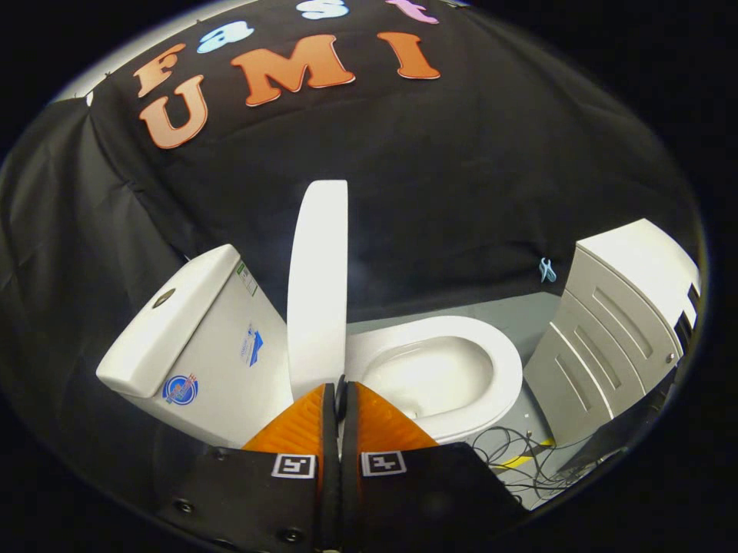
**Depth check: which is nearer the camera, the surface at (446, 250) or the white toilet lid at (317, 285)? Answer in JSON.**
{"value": "white toilet lid at (317, 285)"}

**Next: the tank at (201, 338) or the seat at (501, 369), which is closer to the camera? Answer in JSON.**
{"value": "tank"}

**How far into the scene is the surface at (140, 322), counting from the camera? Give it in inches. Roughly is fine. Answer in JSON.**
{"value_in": 10}

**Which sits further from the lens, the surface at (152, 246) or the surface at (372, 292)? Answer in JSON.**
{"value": "surface at (372, 292)"}

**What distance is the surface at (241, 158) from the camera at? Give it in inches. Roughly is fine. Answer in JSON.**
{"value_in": 28}

